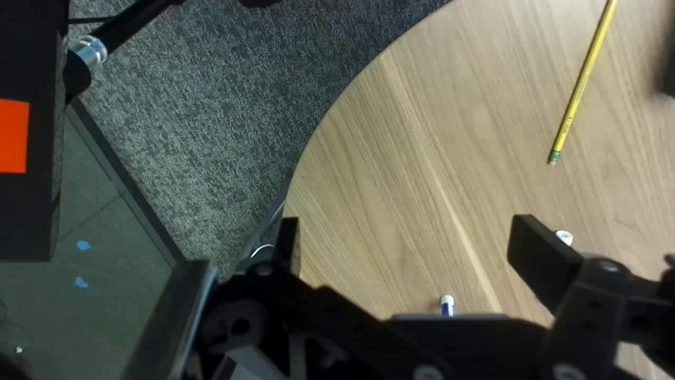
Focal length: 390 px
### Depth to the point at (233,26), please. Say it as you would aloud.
One hundred fifteen centimetres.

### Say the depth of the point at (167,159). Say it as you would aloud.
One hundred forty-two centimetres.

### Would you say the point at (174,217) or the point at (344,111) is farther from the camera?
The point at (174,217).

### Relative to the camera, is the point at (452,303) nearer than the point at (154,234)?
Yep.

